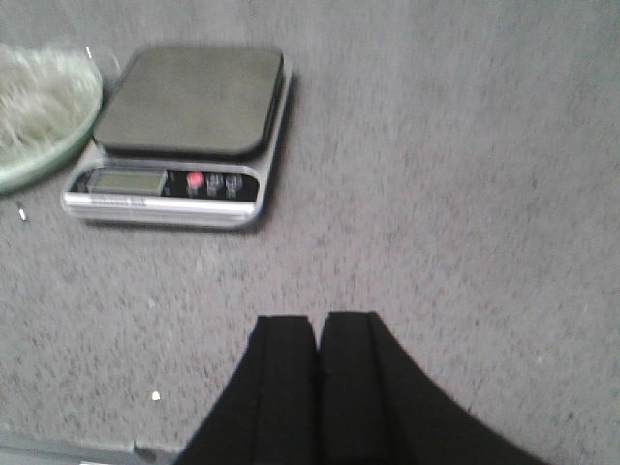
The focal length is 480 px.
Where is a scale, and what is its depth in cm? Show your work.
Position in the image: (179, 152)
Edge pixels: (94, 130), (277, 140)
Span in pixels = sqrt((277 - 94)**2 + (140 - 130)**2) = 183 px
Physical span ~ 14.2 cm
Depth = focal length * physical span / span in pixels = 480 * 14.2 / 183 = 37.2 cm
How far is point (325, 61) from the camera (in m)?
0.477
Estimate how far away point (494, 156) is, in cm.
38.7
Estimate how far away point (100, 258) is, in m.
0.341
